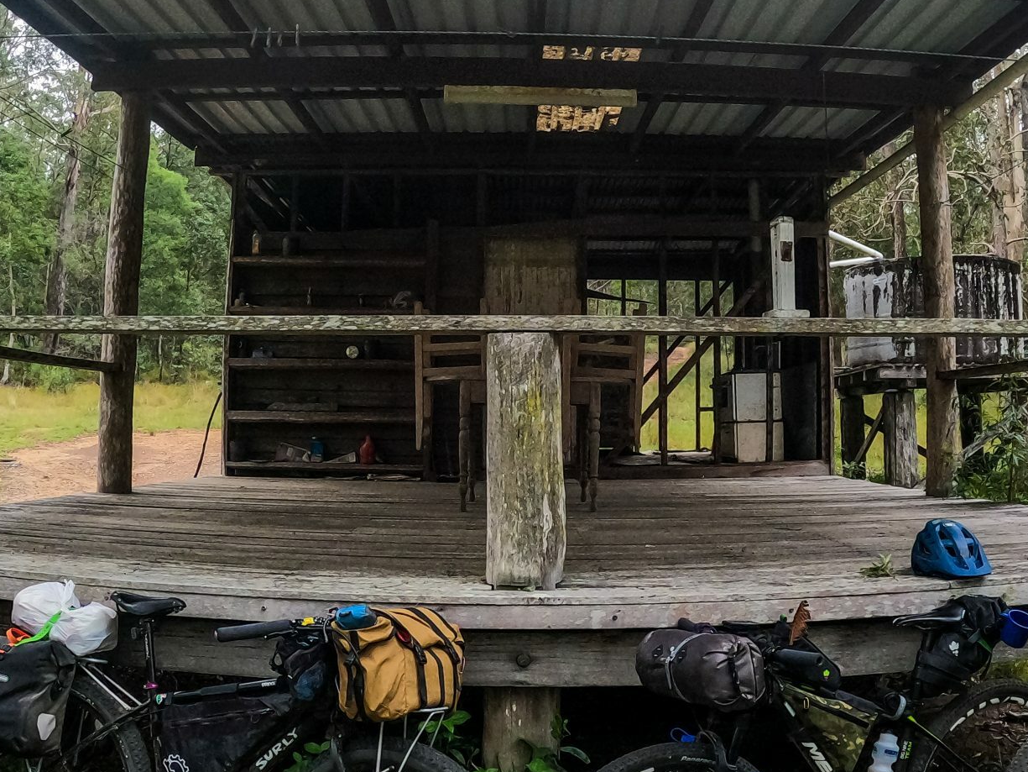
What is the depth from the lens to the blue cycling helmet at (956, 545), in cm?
383.8
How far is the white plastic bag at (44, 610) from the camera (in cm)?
335.7
